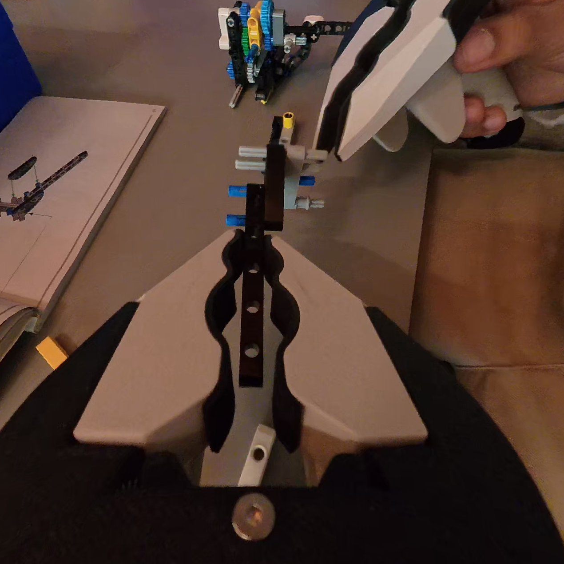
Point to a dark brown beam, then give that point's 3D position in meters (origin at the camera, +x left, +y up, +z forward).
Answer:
[252, 315], at (0.010, -0.011, 0.123)

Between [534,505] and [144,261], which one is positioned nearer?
[534,505]

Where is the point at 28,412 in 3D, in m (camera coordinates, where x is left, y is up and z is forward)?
(0.048, -0.025, 0.066)

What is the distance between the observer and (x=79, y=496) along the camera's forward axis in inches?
2.17

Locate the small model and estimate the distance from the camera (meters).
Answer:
(261,45), 0.258 meters

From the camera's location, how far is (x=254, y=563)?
0.153 feet

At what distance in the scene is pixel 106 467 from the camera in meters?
0.059

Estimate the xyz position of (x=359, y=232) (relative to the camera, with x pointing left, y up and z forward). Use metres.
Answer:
(-0.046, 0.031, 0.215)

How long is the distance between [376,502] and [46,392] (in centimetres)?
6.4

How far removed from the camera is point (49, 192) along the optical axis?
0.777 feet

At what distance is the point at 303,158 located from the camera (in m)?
0.156

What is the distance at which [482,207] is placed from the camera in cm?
24.5

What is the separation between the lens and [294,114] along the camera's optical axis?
0.890 feet

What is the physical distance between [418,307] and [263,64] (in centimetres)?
20.7

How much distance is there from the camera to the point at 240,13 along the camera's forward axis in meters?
0.243

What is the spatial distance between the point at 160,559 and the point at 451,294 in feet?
0.701

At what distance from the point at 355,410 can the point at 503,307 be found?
18.0 centimetres
